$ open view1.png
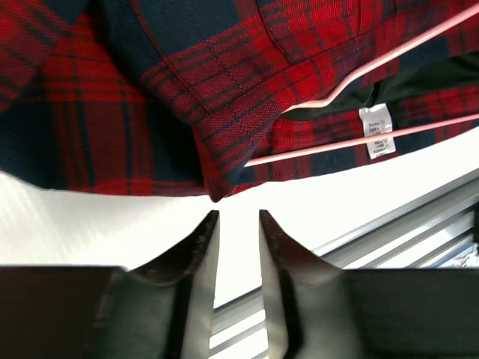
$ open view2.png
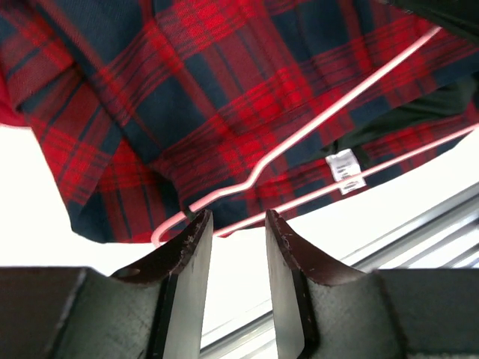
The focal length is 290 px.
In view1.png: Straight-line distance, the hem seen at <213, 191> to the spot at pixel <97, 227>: 7.8cm.
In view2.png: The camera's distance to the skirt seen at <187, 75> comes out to 22.0cm.
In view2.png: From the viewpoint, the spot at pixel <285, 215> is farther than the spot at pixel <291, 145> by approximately 4.4cm.
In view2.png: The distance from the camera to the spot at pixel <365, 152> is 30.0cm.
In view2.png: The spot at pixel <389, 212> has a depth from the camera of 33.9cm.
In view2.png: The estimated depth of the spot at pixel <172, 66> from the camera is 21.5cm.
